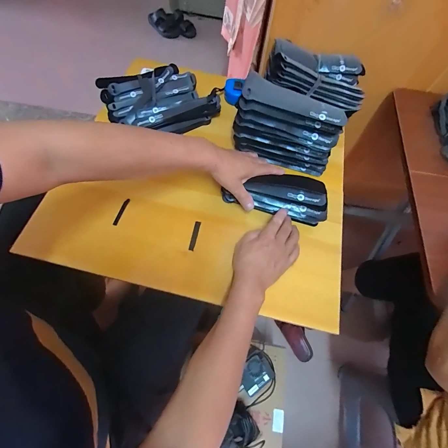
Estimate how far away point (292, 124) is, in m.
0.469
